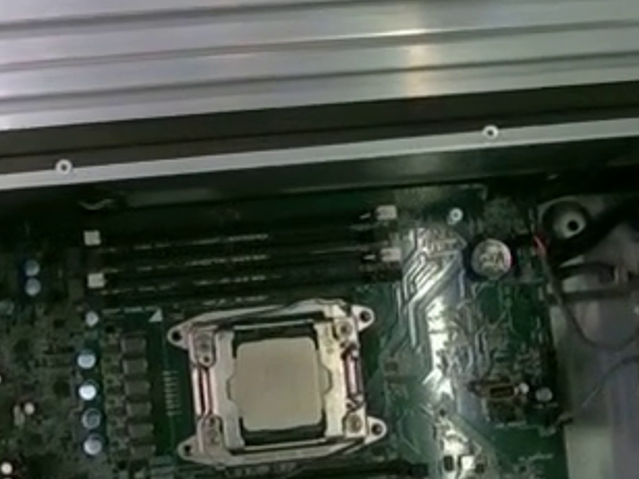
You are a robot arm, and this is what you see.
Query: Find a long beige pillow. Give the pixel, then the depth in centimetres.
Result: not in frame
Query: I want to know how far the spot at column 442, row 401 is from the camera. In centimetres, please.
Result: around 41.6 cm
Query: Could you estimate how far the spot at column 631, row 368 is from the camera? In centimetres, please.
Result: around 45.2 cm
